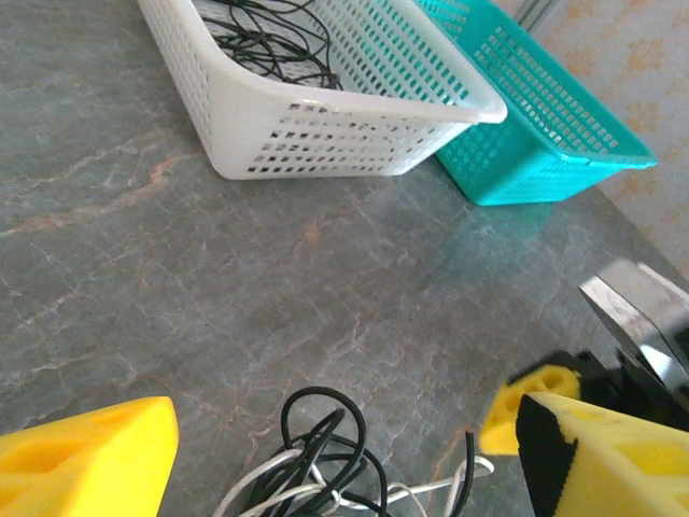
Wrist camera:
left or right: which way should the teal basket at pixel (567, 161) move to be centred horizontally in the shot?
left
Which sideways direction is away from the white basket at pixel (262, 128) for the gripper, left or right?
right
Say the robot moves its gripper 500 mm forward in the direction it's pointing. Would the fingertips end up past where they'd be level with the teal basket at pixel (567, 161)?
yep
